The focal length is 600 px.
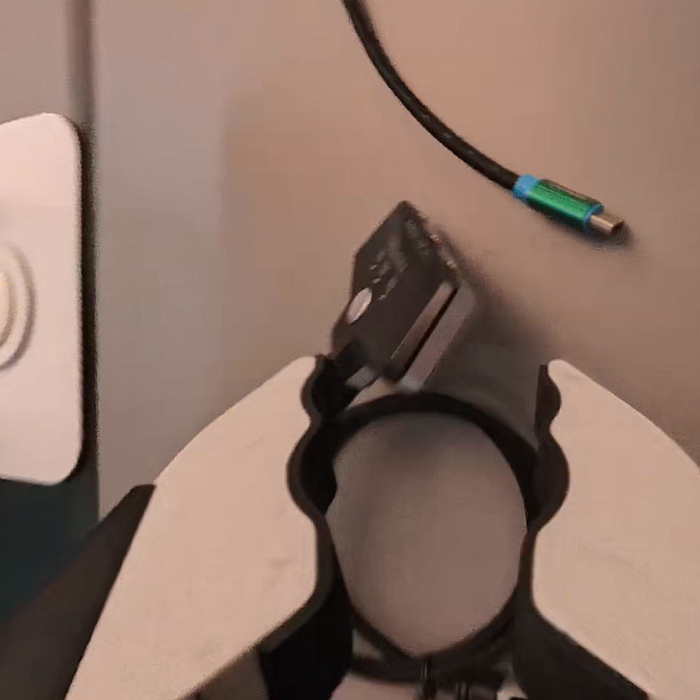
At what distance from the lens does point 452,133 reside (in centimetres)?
25.6

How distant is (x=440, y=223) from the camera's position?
26.5cm

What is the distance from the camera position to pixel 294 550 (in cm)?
8.0

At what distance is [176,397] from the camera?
13.81 inches

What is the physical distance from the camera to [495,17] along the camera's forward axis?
0.255 metres

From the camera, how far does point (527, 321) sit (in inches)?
9.48
